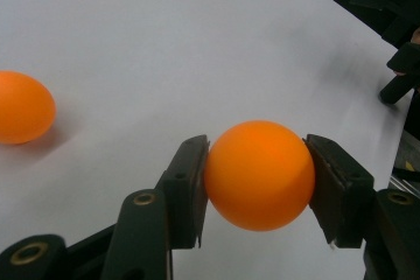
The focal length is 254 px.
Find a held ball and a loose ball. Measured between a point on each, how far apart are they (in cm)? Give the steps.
Held ball: at (259, 175), depth ≈ 7.0 cm
Loose ball: at (16, 106), depth ≈ 13.1 cm
Gap across the image ≈ 12.3 cm
Depth gap = 13.1 - 7.0 = 6.1 cm
Straight-line distance = √(gap across the image² + depth gap²) = √(12.3² + 6.1²) = 13.7 cm
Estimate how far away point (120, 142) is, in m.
0.176
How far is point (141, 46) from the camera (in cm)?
22.9
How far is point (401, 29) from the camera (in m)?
0.268
